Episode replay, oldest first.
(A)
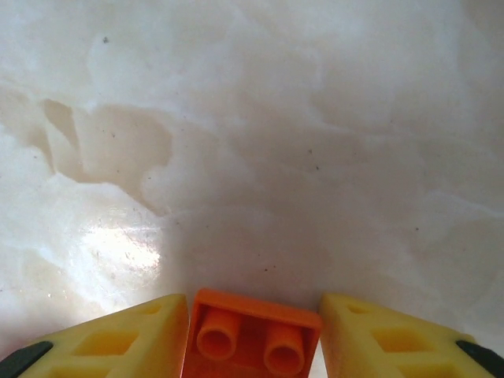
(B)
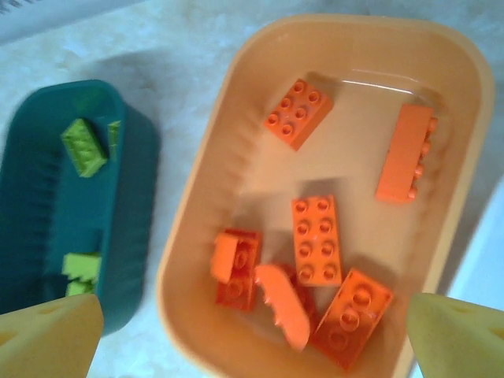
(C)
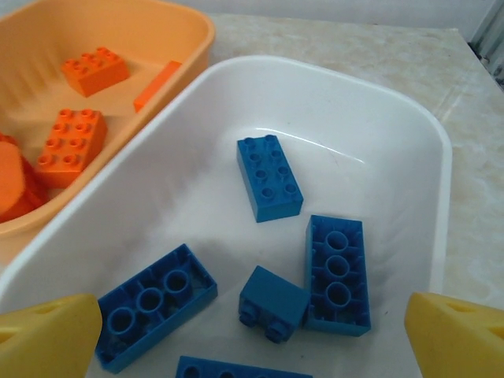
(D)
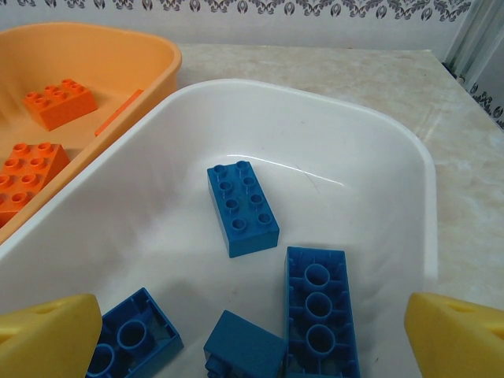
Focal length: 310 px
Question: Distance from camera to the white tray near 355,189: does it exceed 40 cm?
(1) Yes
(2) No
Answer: 2

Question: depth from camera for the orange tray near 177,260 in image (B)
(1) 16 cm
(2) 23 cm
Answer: 2

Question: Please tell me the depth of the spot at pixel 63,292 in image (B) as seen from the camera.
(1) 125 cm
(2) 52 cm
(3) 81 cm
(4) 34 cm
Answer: 4

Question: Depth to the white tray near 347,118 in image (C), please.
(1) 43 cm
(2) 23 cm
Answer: 2

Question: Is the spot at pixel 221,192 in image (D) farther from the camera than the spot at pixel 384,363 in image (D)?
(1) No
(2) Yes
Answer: 2

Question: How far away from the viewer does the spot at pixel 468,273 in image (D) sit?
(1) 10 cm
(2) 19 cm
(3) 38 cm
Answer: 2

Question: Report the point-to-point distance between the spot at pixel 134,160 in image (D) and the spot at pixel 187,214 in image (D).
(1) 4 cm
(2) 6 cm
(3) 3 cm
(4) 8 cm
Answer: 2

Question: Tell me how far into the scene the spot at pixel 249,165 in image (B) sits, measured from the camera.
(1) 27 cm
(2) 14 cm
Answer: 1

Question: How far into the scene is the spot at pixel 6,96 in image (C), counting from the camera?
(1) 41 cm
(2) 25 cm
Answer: 2

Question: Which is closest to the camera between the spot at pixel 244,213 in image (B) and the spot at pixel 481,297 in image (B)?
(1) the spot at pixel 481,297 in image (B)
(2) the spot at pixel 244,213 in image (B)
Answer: 1

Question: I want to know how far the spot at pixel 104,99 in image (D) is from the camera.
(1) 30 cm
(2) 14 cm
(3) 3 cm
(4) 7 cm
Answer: 1

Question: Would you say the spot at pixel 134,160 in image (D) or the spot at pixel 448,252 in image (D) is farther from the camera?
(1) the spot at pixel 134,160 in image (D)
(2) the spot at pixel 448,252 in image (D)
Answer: 2

